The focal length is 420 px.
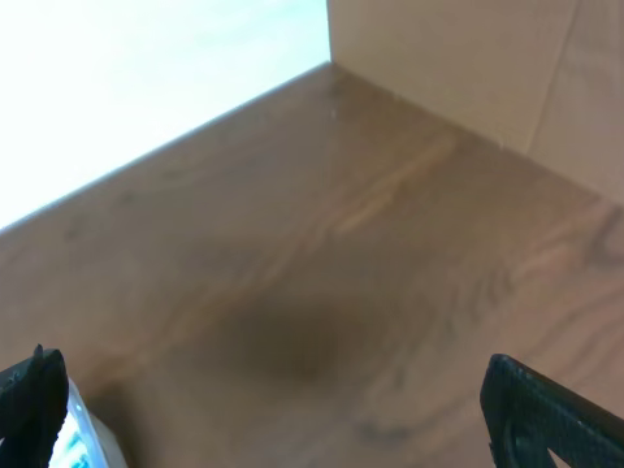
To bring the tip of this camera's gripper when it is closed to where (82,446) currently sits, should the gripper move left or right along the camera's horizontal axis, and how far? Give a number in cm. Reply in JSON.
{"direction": "left", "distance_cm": 18.8}

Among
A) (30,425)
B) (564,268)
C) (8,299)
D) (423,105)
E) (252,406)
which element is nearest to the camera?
(30,425)

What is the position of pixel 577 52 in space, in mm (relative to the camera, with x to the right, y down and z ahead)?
(285, -196, 478)

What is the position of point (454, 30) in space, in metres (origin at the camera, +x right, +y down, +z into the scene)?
(0.189, -0.273, 0.581)

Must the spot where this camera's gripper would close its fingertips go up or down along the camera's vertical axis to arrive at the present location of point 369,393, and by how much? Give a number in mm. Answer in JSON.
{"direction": "down", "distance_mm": 116}

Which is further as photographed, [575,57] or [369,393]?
[575,57]

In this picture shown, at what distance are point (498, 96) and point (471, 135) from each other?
7.3 centimetres

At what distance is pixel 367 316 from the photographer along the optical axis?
18.03 inches

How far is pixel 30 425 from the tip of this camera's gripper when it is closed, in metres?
0.050

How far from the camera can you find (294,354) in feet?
1.426

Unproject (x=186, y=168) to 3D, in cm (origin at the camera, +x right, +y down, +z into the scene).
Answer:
(-20.0, -10.4, 65.5)

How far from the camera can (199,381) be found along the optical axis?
1.382 feet

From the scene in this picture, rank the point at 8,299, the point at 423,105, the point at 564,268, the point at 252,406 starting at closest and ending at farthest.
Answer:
1. the point at 252,406
2. the point at 564,268
3. the point at 8,299
4. the point at 423,105

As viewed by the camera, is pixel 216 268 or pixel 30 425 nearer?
pixel 30 425

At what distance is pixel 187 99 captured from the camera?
0.688 m

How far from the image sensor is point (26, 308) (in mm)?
499

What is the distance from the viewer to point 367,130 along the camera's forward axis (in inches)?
26.62

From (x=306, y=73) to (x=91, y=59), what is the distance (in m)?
0.397

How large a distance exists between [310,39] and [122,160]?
407 millimetres

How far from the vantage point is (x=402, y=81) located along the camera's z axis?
2.326 feet

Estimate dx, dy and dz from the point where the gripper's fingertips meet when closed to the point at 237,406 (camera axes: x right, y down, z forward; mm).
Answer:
(-64, 132, 308)

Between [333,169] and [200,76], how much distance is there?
27.9 centimetres

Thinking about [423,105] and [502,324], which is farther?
[423,105]

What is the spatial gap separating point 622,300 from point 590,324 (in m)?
0.046

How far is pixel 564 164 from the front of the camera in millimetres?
560

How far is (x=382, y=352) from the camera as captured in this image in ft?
1.408

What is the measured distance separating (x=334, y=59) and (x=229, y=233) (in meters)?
0.455
